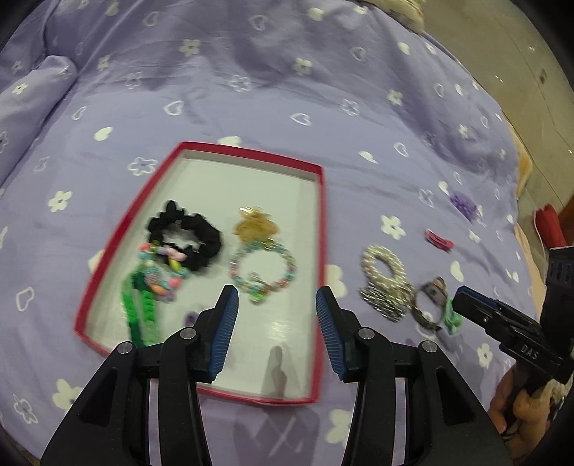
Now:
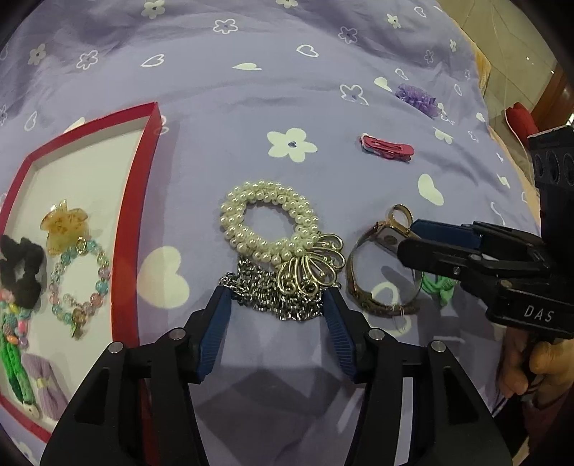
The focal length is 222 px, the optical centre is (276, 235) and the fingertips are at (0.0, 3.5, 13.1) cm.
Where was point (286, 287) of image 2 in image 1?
[390, 302]
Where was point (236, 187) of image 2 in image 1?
[370, 245]
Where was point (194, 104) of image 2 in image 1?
[338, 176]
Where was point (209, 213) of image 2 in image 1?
[355, 254]
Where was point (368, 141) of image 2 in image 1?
[429, 234]
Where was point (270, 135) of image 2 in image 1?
[382, 217]
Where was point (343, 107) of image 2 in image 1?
[420, 207]
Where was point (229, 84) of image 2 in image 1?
[358, 168]
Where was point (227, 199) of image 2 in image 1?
[367, 251]
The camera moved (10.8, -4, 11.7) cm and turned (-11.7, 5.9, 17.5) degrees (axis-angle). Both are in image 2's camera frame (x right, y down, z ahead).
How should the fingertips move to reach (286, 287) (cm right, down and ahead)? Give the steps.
Same point in image 1: (390, 302)
Lens distortion: too large to triangulate
Estimated depth ≈ 12.1 cm
Right of the camera = (x - centre x) * depth / focal length = (286 - 276) * 12.1 / 222 = 0.5 cm
Down from the camera = (y - centre y) * depth / focal length = (287 - 235) * 12.1 / 222 = 2.8 cm
From the fingertips = (right, down, depth) - fingertips = (0.5, 2.8, 12.1) - (0.0, 3.5, 13.1) = (0.5, -0.7, -1.0) cm
Would closing now pinch that exact spot? yes
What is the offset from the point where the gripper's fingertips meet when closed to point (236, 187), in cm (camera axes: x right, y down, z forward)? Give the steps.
Same point in image 1: (370, 245)
Lens distortion: too large to triangulate
Estimated depth ≈ 14.3 cm
Right of the camera ≈ -2.7 cm
Down from the camera ≈ -3.2 cm
From the fingertips = (right, down, depth) - fingertips = (-2.7, -3.2, 14.3) - (0.0, 3.5, 13.1) = (-2.7, -6.7, 1.2) cm
Would closing now pinch that exact spot? no
